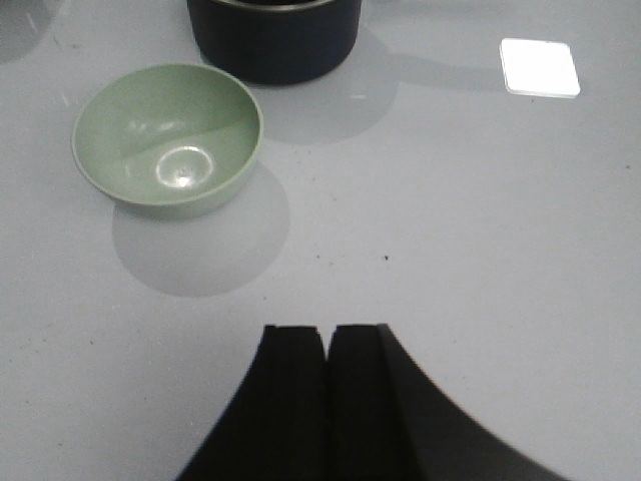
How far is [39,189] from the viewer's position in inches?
15.63

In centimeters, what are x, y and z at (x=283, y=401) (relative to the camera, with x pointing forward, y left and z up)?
(8.6, 0.6, -3.0)

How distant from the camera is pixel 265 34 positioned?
1.343 ft

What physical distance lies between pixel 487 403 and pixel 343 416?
0.927ft

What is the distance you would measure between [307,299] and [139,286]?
123mm

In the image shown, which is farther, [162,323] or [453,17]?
[453,17]

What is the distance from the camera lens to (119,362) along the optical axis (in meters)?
0.334

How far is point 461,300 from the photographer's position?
0.368 meters

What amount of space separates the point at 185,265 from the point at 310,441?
0.309 metres

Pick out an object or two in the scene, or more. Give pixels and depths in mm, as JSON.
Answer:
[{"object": "green bowl", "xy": [167, 138], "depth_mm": 431}]

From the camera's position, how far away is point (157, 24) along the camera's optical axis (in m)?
0.499

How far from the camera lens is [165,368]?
33.3cm

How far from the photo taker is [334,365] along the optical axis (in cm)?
10.2

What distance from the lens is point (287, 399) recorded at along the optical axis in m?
0.087

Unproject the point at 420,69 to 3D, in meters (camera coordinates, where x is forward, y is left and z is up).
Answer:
(0.484, -0.101, 0.155)

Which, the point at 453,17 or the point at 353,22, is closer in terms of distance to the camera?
the point at 353,22

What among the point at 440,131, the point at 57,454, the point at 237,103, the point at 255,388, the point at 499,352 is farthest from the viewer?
the point at 440,131

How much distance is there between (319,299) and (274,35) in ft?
0.720
